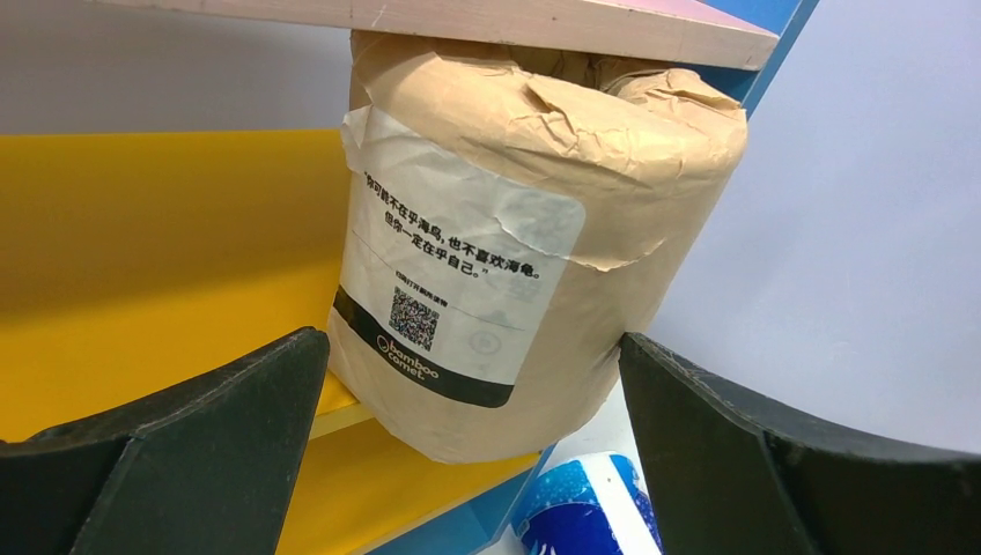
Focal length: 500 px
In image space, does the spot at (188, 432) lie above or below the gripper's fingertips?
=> below
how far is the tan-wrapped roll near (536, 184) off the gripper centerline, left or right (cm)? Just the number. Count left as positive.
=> -1.4
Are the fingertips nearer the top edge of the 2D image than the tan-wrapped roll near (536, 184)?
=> no
